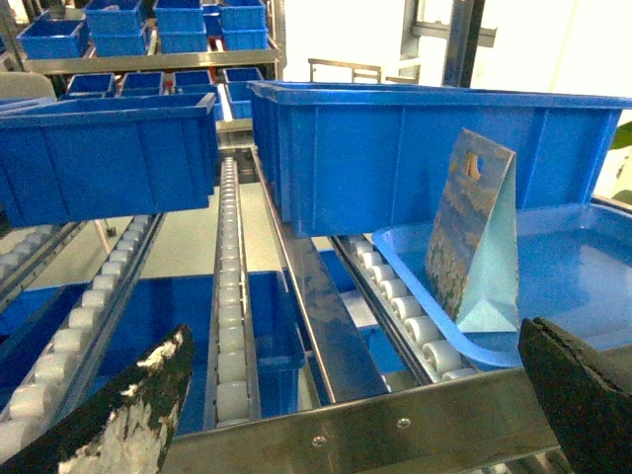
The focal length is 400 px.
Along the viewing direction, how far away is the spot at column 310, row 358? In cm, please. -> about 30.2 centimetres
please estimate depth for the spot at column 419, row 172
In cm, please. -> about 48.3 centimetres
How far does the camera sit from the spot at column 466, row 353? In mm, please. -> about 280 millimetres
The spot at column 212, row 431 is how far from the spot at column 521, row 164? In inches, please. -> about 19.2 inches
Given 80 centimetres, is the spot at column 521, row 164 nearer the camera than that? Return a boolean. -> true
